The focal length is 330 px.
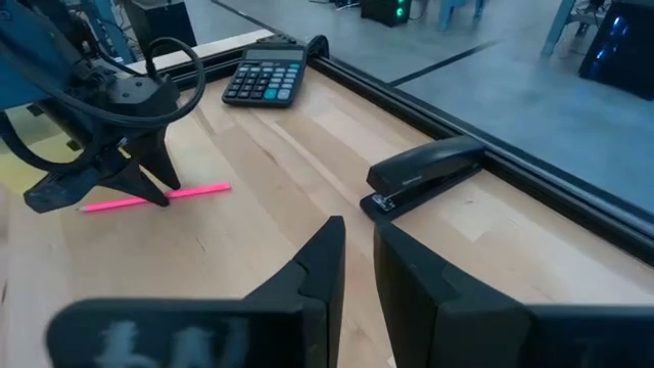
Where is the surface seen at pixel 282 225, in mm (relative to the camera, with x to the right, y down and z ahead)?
(-47, 47, 356)

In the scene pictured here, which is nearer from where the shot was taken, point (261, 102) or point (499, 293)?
point (499, 293)

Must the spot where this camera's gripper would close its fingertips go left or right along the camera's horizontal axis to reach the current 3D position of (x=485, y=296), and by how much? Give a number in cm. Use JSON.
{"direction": "right", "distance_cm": 1.9}

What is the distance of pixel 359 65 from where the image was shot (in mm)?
2772

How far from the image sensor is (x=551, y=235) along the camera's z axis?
13.45 inches

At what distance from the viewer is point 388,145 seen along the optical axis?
46.0 centimetres

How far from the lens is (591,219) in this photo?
1.098 ft

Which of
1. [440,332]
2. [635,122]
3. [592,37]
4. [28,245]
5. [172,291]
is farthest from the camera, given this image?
[592,37]

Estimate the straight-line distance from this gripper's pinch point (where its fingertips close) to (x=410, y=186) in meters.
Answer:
0.25

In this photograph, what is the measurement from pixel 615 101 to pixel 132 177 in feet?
9.78

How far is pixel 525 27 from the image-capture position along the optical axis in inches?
135.11

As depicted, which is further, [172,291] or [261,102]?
[261,102]

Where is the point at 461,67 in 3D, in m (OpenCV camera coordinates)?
(1.118, -0.939, 2.709)

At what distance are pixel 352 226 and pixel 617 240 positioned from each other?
263mm

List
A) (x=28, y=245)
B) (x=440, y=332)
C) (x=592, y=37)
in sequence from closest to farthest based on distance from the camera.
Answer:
1. (x=440, y=332)
2. (x=28, y=245)
3. (x=592, y=37)

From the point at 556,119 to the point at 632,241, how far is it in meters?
2.21

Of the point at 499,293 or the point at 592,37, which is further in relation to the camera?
the point at 592,37

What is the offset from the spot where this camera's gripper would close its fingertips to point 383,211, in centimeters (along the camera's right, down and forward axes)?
(5.0, 1.3, 24.1)

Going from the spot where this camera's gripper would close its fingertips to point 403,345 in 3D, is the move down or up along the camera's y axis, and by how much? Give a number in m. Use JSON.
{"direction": "down", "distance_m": 0.022}

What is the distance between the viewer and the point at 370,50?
3.03 metres

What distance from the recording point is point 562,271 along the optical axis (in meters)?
0.31

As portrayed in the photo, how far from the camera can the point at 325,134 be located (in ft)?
1.59

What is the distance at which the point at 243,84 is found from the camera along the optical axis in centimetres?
56.2

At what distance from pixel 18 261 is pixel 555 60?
353.7cm

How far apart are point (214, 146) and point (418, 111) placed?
302 millimetres

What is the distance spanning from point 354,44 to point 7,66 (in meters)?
3.23

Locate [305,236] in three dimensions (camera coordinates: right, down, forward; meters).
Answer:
(-0.022, 0.058, 0.345)
